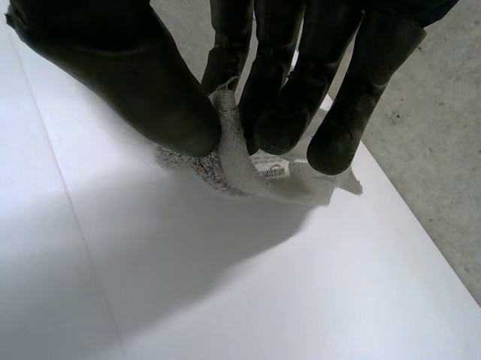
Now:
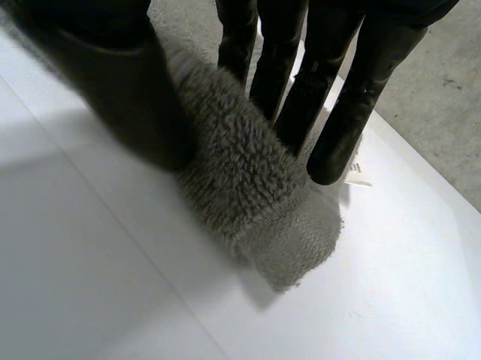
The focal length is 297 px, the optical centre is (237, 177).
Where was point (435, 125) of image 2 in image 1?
[471, 241]
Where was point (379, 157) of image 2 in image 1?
[400, 266]
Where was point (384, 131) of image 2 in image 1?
[414, 235]
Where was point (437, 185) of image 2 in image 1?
[461, 304]
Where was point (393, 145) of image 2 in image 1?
[420, 253]
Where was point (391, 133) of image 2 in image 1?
[422, 238]
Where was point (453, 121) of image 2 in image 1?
out of view
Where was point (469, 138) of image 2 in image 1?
out of view
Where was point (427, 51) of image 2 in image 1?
[473, 168]
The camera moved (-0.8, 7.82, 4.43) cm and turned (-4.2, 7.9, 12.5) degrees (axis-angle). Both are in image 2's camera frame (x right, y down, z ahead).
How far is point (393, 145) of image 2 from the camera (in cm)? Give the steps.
Match in image 1: (420, 253)
Lens distortion: small
With the camera's turn undone = (420, 253) rotated by (4.2, -7.9, -12.5) degrees = (375, 192)
Disparity in y = 192 − 145 = 47 px
Pixels from centre = 192 − 177 = 15 px
Depth = (focal length × move down − pixels from centre × move ahead) ÷ disparity = (297 × 7.82 − 15 × 4.43) ÷ 47 = (2322.54 − 66.45) ÷ 47 = 2256.09 ÷ 47 = 48.0 cm
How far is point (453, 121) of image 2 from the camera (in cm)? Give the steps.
Match in image 1: out of view, so can't triangulate
Depth by eye ≈ 48.5 cm
